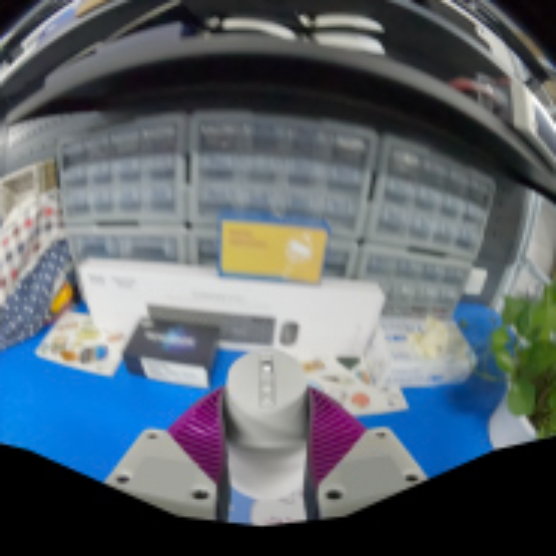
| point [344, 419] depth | 10.8 centimetres |
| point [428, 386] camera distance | 39.7 centimetres |
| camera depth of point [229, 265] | 37.0 centimetres |
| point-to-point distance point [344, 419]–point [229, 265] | 29.3 centimetres |
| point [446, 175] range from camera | 35.5 centimetres |
